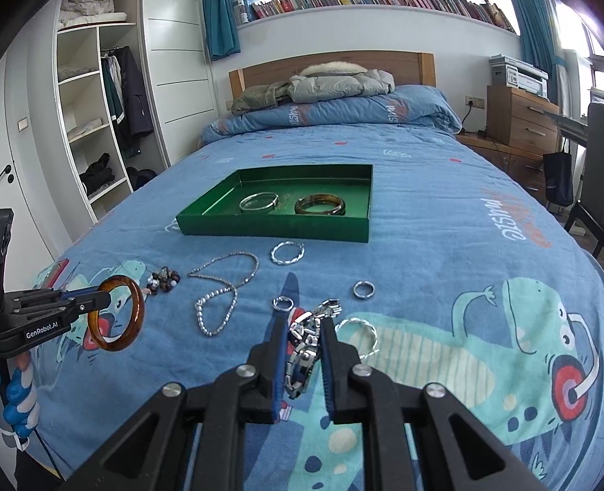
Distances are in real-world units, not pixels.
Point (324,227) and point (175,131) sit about 1669 mm from each other.
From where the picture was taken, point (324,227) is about 295 mm away.
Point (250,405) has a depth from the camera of 58 mm.
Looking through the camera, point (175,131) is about 1428 mm away.
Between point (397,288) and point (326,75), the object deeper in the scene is point (326,75).
